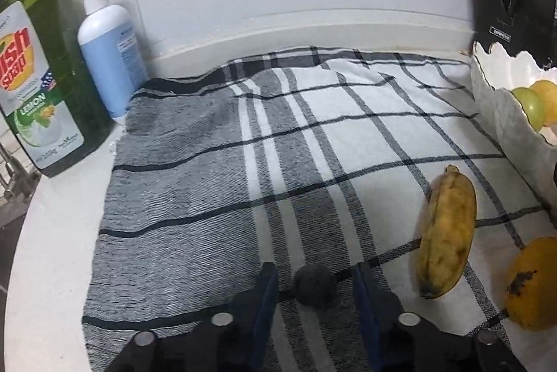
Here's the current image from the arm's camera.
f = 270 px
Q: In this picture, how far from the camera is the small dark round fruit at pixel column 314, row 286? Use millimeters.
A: Around 121 mm.
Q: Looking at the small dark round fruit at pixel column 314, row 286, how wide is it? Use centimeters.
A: Roughly 2.2 cm.
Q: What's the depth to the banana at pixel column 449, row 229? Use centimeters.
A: 12.3 cm or so.
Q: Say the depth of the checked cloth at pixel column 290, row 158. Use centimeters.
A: 19.1 cm.
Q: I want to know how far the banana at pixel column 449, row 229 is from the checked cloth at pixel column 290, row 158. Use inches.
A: I get 4.7 in.
